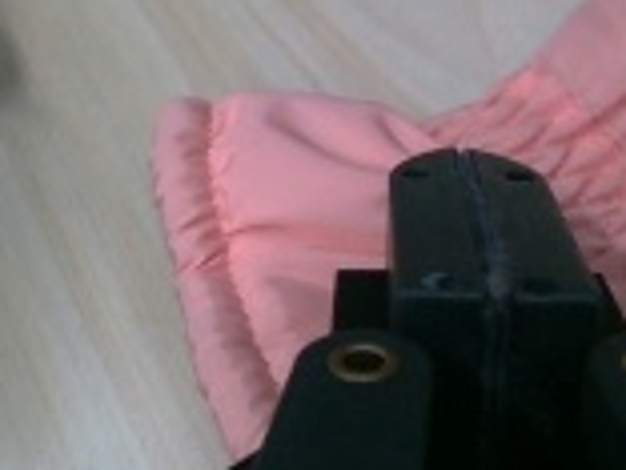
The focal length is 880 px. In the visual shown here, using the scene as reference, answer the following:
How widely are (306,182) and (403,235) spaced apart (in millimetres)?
61

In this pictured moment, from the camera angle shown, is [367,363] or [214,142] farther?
[214,142]

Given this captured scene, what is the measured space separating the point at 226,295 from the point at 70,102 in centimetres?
6.8

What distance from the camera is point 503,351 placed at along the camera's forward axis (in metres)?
0.077

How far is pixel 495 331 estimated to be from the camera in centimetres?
7.7

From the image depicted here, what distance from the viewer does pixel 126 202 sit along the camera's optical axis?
0.569 ft

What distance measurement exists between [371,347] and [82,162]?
0.395ft

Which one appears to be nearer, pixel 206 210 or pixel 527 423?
pixel 527 423

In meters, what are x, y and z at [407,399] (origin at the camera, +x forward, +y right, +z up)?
(0.067, 0.007, -0.012)

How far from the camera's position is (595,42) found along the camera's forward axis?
156 millimetres

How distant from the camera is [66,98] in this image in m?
0.187

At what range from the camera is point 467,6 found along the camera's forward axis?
175mm

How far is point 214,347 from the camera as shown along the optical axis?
137 millimetres

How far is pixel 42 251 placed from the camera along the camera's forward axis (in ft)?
0.568

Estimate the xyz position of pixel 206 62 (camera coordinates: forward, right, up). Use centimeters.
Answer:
(18.3, -2.2, 3.6)

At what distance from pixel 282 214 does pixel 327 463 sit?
87mm

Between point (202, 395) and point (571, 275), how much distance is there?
8.7cm

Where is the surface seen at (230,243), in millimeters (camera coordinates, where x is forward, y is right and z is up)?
(151, -14, -1)

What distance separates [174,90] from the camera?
0.182 meters

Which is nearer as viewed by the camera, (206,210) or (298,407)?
(298,407)

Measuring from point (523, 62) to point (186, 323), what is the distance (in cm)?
8.1
